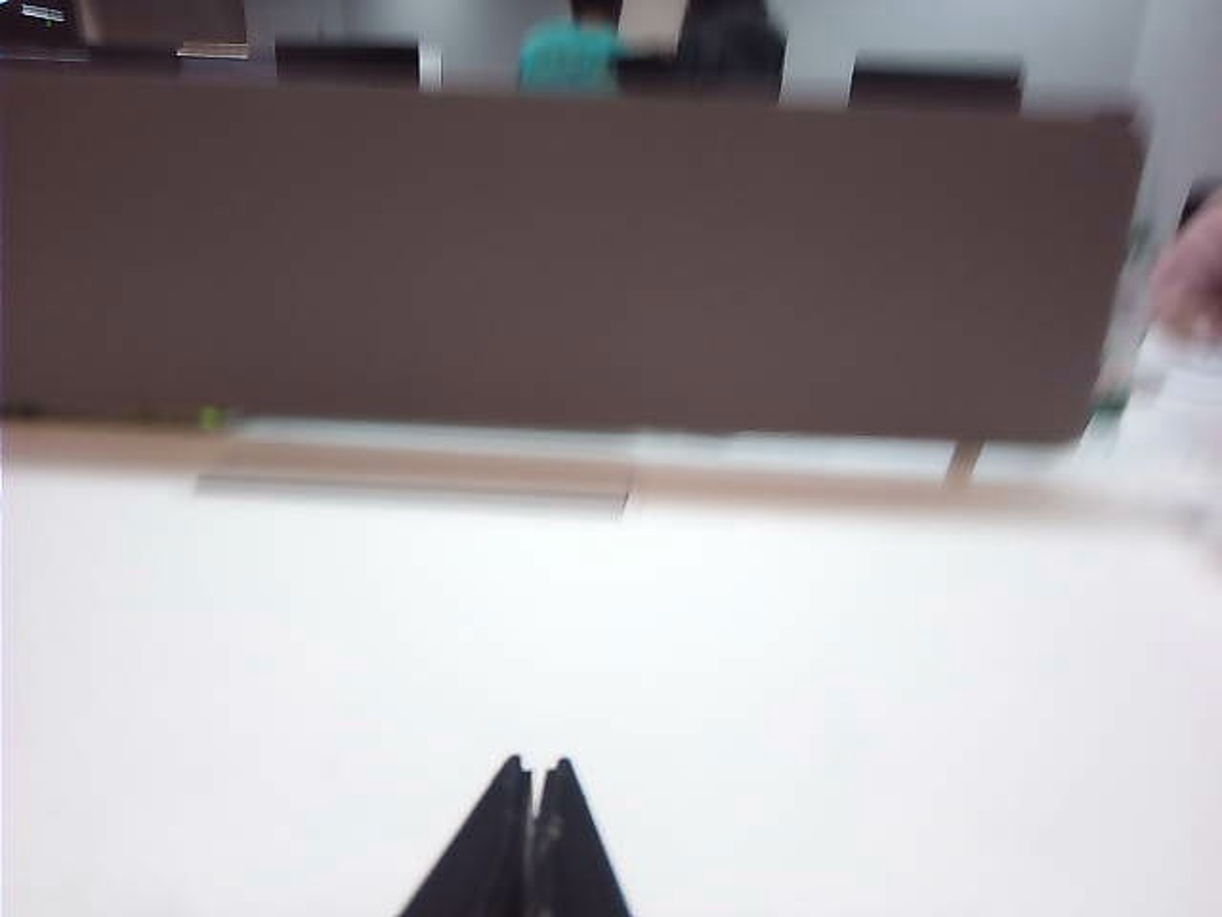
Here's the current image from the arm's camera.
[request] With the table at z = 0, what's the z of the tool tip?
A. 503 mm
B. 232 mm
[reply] B
